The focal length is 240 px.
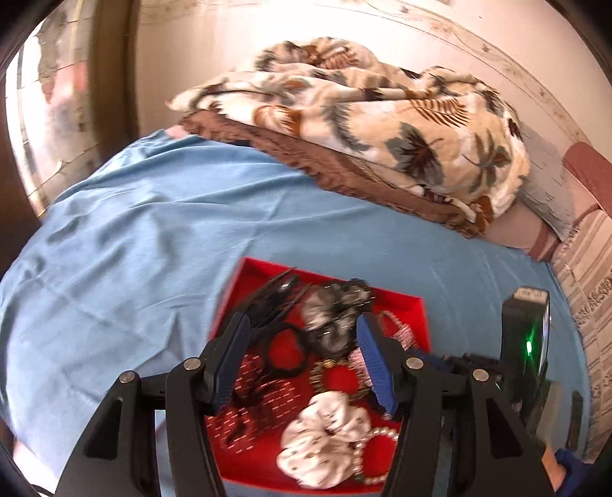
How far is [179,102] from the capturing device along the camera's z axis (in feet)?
1.748

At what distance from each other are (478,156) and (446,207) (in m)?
0.146

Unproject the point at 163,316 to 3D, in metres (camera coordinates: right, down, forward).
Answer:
(-0.161, 0.068, 0.230)

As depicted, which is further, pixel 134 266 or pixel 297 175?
pixel 297 175

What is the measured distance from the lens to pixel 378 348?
8.7 cm

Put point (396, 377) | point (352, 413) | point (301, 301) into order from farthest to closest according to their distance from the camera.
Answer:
point (301, 301)
point (352, 413)
point (396, 377)

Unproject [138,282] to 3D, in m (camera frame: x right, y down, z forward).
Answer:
(-0.214, 0.033, 0.248)

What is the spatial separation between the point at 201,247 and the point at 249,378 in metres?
0.199

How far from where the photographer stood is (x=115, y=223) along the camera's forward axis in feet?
0.941

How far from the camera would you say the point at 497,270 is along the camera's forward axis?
1.381ft

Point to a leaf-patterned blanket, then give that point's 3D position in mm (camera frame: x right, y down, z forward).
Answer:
(383, 111), at (163, -301, 399)

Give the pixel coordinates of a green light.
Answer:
(528,344)

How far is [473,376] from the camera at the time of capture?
61 millimetres

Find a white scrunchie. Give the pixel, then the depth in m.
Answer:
(324, 432), 0.161 m

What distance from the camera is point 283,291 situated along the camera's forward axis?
24.3 cm

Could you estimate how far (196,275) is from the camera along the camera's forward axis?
279 millimetres

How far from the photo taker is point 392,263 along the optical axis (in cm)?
36.7

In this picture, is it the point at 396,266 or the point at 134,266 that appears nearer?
the point at 134,266

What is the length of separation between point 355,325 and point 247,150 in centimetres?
42.9

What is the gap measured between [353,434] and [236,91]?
2.242ft
